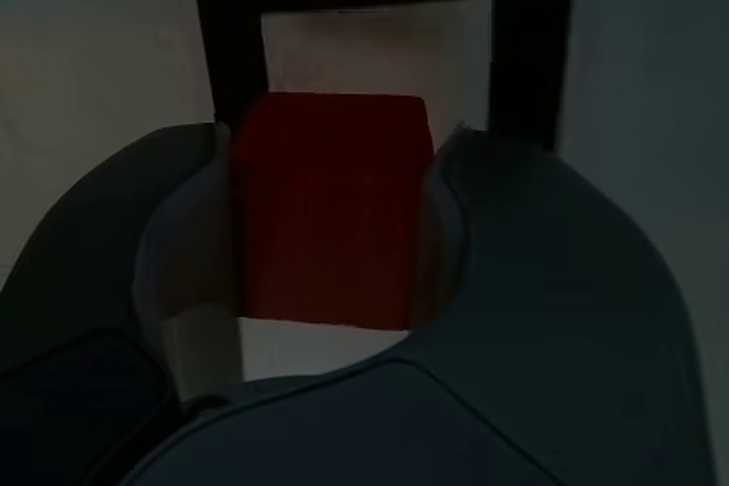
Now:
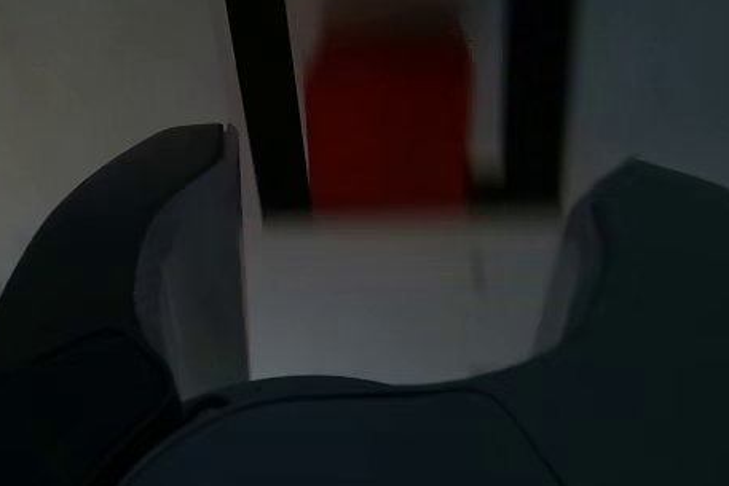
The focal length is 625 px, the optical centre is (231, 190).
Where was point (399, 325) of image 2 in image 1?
hidden
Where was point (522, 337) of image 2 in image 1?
hidden
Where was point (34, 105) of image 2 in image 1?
[12, 141]
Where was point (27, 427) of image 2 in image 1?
on the gripper
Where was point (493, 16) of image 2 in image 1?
[477, 79]
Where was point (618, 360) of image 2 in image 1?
on the gripper
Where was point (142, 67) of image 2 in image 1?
[119, 110]
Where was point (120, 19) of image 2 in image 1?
[97, 62]
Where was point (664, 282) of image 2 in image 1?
on the gripper
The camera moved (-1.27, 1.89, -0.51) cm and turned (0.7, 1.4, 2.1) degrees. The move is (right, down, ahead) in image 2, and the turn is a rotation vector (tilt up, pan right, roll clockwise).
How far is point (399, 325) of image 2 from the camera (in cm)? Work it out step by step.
In image 1: hidden, so can't triangulate
Depth by eye ≈ 23.3 cm
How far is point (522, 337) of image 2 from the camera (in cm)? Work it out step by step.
In image 1: hidden, so can't triangulate
Depth by eye ≈ 22.2 cm
